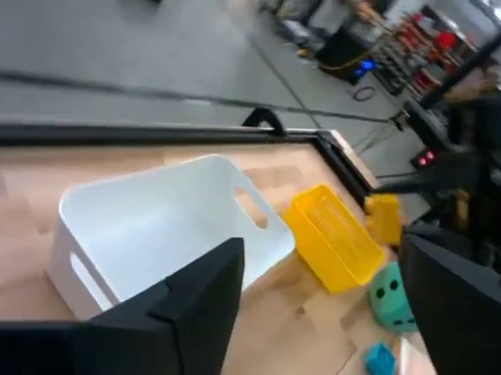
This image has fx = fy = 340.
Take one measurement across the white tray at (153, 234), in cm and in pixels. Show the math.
True span ≈ 20.9 cm
Edge pixels: (52, 255), (274, 212)
Span in the image = sqrt((274 - 52)^2 + (255 - 212)^2) = 226 px
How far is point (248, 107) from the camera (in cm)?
284.7
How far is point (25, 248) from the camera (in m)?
0.28
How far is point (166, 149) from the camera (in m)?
0.46
